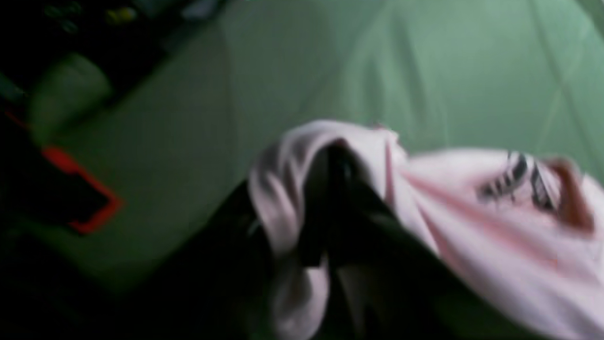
**Question:** how far away is the surface at (190,140) from the camera in this shot
A rough figure will do. Say it as you would aloud.
**Answer:** twenty-four centimetres

**Question:** Kindly provide the distance between the spot seen at (449,51) and the surface at (74,93). A rough figure will do. Say it as you would aloud.
**Answer:** thirty-six centimetres

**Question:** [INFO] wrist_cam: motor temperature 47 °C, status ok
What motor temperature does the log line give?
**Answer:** The log line gives a motor temperature of 47 °C.

**Question:** What's the depth of the spot seen at (449,51) in this frame? A rough figure will do. Say it as you would aloud.
**Answer:** thirty-five centimetres

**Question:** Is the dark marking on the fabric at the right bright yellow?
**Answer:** No, it's black or dark grey.

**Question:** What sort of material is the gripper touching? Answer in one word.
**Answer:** Fabric

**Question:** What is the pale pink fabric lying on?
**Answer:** The pale pink fabric is lying on a greenish-grey surface.

